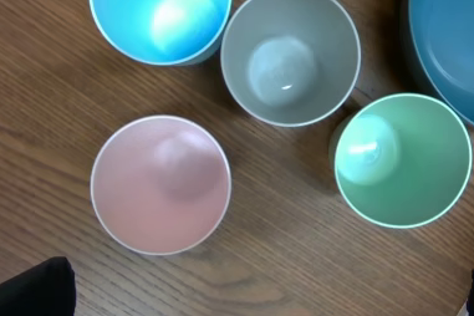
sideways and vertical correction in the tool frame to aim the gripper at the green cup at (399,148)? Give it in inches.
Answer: right: 3.7 in; down: 2.8 in
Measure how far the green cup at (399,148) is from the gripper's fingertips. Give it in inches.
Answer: 9.1 in
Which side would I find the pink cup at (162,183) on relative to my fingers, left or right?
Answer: left
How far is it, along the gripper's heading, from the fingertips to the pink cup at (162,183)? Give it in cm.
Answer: 17.8 cm
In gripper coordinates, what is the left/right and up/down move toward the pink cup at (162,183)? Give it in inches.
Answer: left: 3.2 in; down: 3.5 in
